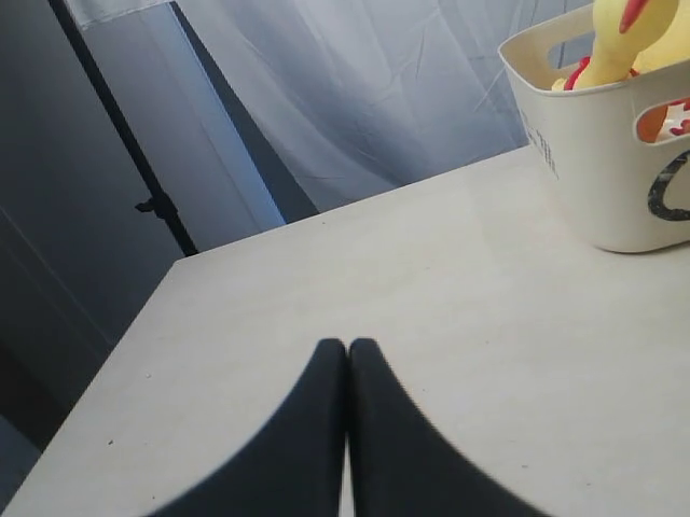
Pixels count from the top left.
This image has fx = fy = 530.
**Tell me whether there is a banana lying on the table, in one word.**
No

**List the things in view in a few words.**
Table, basket, yellow toys, dark pole, plastic sheeting, gripper fingers.

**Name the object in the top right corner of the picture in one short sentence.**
It is a cream-coloured plastic basket with toys in it.

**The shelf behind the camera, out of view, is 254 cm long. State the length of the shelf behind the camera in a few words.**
254 cm long

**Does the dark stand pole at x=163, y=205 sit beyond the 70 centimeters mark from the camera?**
yes

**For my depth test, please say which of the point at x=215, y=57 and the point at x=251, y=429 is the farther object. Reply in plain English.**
Of the point at x=215, y=57 and the point at x=251, y=429, the one farther from the camera is the point at x=215, y=57.

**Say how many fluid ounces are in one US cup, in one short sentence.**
There are 8 US fluid ounces in one US cup.

